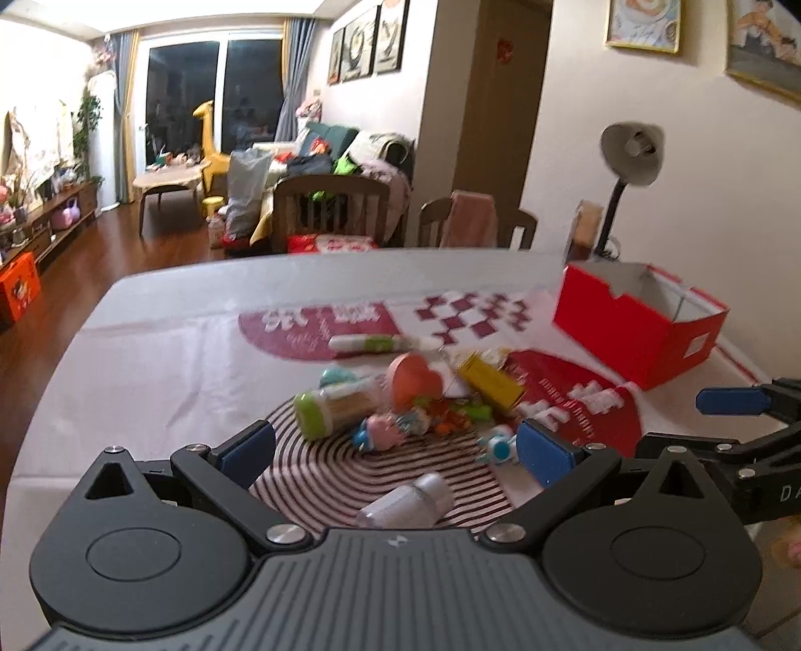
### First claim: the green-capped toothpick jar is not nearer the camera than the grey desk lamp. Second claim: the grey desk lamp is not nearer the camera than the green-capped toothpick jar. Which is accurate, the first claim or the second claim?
The second claim.

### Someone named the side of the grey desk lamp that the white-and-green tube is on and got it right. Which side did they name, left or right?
Left.

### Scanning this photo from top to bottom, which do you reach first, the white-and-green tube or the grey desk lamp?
The grey desk lamp.

